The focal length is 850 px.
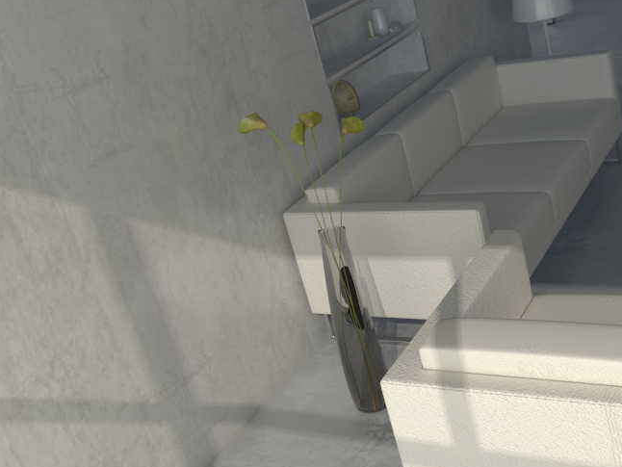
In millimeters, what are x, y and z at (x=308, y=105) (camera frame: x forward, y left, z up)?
(3417, 9, 514)

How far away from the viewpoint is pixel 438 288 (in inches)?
118

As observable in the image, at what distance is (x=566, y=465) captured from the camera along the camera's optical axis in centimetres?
184

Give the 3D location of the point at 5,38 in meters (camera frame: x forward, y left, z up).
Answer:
(2.29, 0.80, 0.51)

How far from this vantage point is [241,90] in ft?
10.1

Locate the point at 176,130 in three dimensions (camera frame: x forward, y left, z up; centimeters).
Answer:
(281, 43, 34)

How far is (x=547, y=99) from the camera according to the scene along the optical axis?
4.35m

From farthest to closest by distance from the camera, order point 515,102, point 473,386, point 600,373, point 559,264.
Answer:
point 515,102 > point 559,264 > point 473,386 > point 600,373

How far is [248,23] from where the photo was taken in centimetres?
311

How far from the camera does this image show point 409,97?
13.5ft

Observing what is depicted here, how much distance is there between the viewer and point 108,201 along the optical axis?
2.58 m

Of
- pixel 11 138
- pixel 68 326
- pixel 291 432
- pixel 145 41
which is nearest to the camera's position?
pixel 11 138

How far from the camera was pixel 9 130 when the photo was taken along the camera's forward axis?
230 cm

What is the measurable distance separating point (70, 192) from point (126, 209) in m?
0.21

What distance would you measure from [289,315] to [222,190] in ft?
1.99

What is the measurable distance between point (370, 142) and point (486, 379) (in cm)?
178

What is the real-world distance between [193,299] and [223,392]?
1.19 feet

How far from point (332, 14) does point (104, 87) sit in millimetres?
1303

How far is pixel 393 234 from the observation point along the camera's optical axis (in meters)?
2.99

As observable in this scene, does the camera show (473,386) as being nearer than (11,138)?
Yes

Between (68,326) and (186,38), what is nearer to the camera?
(68,326)

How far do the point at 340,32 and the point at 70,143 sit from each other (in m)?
1.87
